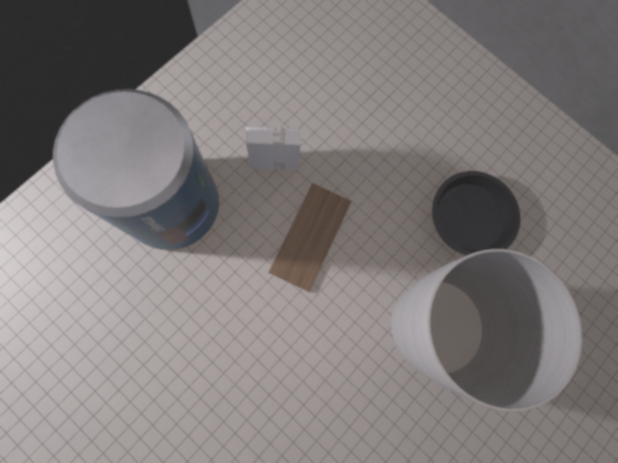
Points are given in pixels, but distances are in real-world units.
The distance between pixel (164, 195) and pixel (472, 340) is 246 millimetres.
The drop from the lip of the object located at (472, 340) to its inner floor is 101 millimetres.
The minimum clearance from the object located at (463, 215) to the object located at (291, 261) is 63 millimetres.
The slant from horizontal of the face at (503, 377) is 86 deg.
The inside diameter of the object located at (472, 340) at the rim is 82 millimetres.
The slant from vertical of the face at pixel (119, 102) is 90 deg.
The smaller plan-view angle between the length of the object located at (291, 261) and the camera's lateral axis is 65 deg.
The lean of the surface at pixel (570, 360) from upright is 1 deg.
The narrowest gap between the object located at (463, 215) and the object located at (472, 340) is 20 millimetres.
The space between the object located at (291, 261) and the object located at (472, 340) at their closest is 63 millimetres.
